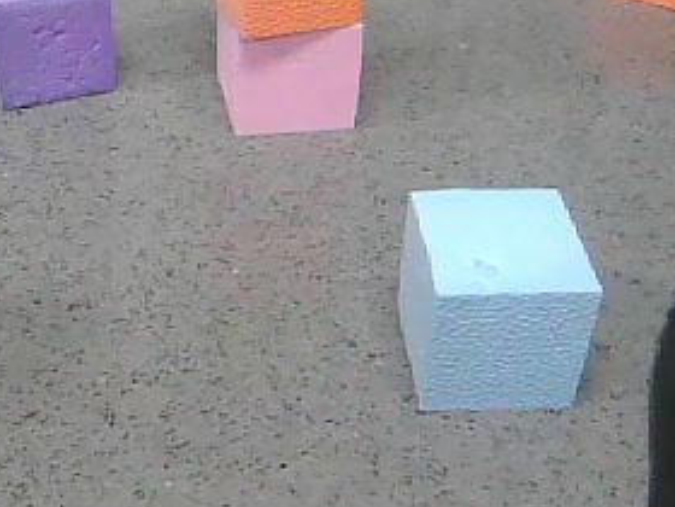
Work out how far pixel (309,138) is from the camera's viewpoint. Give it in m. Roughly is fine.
0.59 meters

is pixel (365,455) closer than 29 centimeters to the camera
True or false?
False

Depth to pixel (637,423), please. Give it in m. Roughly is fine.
0.45 meters

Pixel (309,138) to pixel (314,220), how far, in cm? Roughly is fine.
7 centimeters

